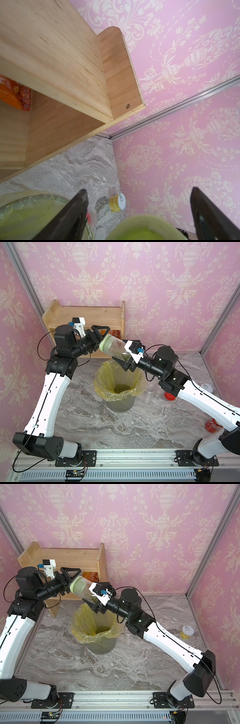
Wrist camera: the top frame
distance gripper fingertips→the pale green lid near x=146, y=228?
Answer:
2.4 centimetres
